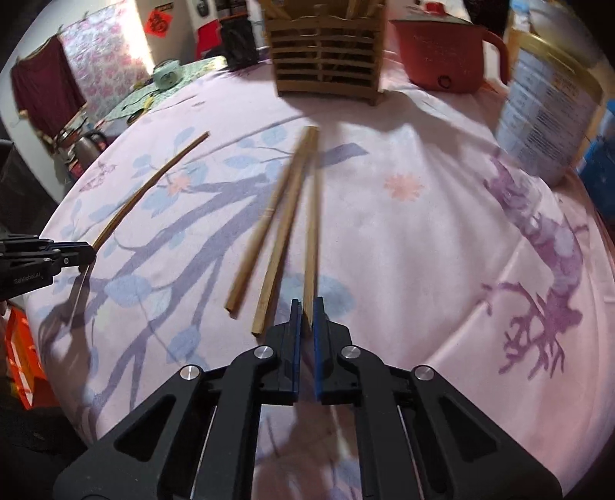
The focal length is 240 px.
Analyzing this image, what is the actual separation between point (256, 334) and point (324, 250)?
0.07 metres

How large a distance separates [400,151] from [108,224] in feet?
1.00

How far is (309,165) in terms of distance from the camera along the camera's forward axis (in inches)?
7.71

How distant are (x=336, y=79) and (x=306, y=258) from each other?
248 mm

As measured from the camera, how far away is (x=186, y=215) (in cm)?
17.7

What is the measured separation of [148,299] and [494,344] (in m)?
0.23

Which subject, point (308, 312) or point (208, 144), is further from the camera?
point (208, 144)

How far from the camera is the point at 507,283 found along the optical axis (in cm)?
12.4

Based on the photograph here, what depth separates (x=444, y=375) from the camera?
0.10 metres

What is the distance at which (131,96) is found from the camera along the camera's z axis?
1378 mm

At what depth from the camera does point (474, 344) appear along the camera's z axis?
0.11 m

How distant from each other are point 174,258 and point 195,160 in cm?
11.9

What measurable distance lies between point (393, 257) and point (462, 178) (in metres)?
0.12

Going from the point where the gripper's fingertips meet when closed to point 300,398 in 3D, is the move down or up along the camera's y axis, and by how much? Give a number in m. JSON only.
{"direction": "down", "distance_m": 0.042}

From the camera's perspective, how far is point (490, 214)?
0.16 m

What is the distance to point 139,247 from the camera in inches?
6.42

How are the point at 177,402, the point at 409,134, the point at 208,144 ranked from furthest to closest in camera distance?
1. the point at 208,144
2. the point at 409,134
3. the point at 177,402

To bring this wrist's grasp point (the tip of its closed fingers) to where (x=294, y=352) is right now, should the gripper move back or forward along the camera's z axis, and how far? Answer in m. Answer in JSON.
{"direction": "back", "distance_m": 0.047}

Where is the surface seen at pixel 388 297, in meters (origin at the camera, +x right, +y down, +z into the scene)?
(0.046, 0.029, 0.130)

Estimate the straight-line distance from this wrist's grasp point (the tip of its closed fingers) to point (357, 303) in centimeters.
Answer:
2.7

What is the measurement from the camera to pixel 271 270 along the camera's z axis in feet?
0.47

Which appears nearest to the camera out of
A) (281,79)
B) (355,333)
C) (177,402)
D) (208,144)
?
(177,402)

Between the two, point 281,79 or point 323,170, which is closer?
point 323,170

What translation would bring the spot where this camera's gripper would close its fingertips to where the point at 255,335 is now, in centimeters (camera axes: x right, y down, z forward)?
(-3.1, 1.4, -0.6)

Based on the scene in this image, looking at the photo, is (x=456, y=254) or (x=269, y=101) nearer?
(x=456, y=254)

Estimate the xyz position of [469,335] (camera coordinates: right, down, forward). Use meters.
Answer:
(0.097, 0.053, 0.111)

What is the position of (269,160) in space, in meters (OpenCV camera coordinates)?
(-0.035, -0.078, 0.204)
